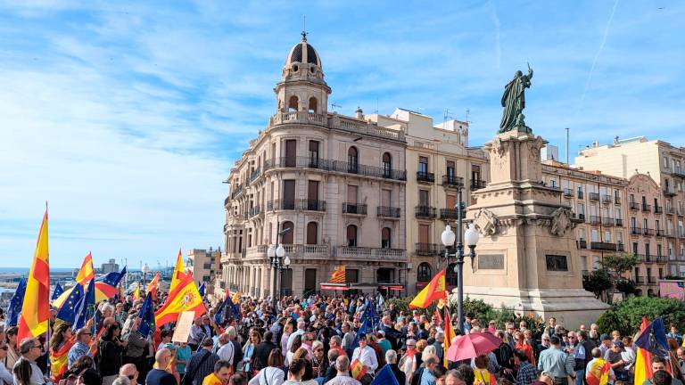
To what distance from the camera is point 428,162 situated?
137 feet

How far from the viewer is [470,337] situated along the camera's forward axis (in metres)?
6.88

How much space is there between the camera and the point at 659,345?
7.67 m

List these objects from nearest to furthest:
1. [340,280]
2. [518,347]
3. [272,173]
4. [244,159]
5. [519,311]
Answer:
[518,347], [519,311], [340,280], [272,173], [244,159]

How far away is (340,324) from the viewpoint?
12.5 metres

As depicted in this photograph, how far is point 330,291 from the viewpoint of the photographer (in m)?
35.1

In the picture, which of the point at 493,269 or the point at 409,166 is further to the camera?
the point at 409,166

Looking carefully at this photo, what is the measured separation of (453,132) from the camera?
46.3 m

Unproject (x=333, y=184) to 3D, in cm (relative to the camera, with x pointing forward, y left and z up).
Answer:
(3706, 66, 59)

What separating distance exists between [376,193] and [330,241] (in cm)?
550

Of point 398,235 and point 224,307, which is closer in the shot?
point 224,307

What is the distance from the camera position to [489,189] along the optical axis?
18.1m

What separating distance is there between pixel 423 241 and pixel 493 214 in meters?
23.4

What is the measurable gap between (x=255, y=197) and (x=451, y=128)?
1923 centimetres

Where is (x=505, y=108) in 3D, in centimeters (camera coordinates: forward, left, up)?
(1925, -592, 307)

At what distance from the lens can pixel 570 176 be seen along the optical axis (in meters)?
47.0

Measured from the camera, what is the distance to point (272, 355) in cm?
654

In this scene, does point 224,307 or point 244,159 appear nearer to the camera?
point 224,307

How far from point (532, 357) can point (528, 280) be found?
684cm

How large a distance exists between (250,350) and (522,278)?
10325 millimetres

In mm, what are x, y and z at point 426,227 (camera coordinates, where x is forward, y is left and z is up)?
(40938, -6522, -2726)

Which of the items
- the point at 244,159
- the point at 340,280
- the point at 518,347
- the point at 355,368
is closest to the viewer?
the point at 355,368

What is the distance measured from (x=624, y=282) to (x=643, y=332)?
4063 cm
